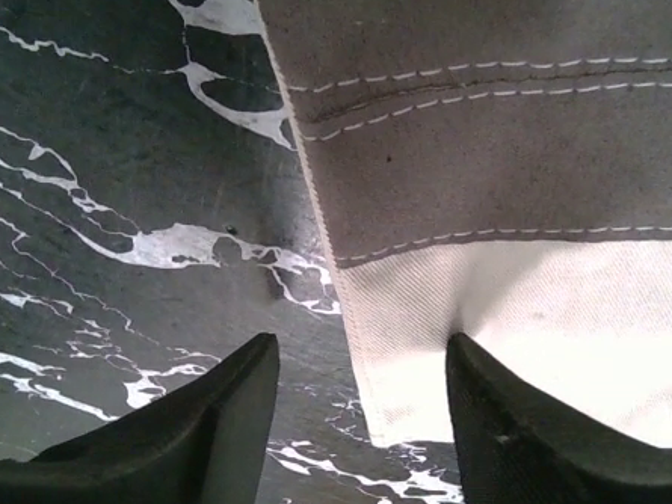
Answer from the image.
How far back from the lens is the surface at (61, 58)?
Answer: Approximately 107 mm
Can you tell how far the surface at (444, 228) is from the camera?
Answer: Approximately 120 mm
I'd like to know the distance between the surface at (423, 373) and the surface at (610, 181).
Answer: Approximately 74 mm
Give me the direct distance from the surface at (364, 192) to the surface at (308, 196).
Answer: Approximately 16 mm
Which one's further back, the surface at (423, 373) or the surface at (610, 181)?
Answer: The surface at (423, 373)
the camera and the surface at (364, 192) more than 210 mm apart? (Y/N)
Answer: N
